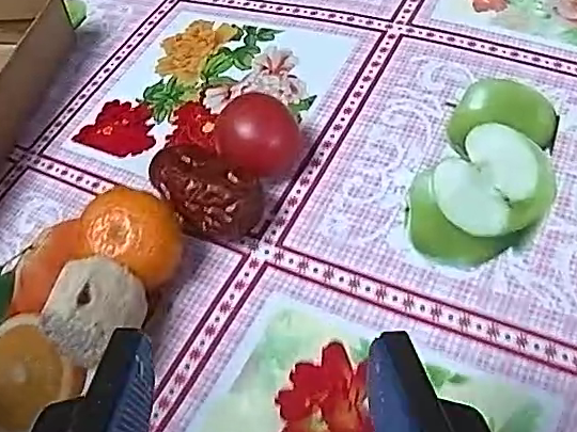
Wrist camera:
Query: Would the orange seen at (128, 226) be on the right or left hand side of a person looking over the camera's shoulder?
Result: Left
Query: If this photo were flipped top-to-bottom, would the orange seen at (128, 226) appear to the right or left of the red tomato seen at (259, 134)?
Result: Left
